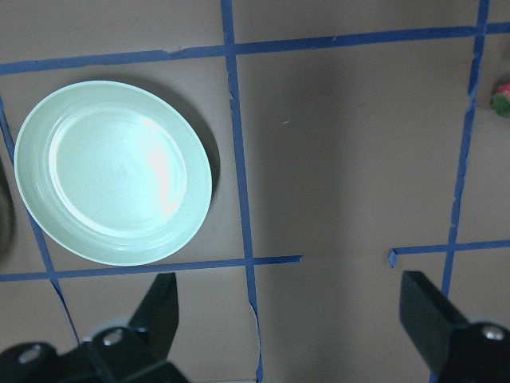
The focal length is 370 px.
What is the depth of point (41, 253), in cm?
43.5
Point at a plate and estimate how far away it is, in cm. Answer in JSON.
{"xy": [113, 171], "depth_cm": 39.1}
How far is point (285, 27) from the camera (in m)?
0.348
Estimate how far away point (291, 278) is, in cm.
45.1
